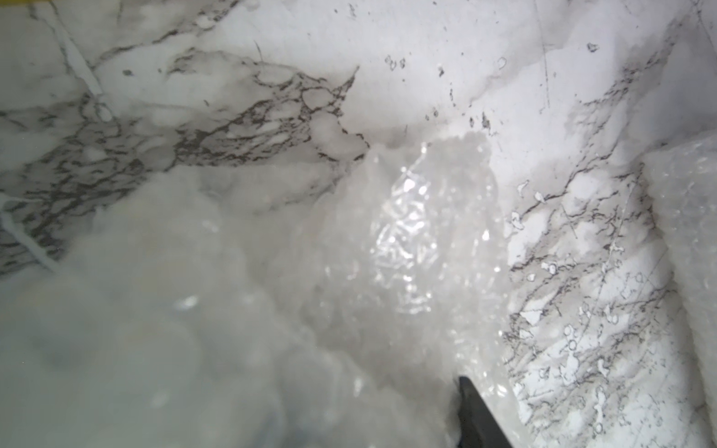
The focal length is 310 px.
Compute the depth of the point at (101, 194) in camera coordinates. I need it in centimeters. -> 10.4
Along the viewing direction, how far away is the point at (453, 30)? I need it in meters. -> 0.138
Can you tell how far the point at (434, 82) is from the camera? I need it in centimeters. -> 13.5
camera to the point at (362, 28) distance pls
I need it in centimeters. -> 12.7
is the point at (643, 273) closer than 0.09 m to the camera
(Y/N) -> N
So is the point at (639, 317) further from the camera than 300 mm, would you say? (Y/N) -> N
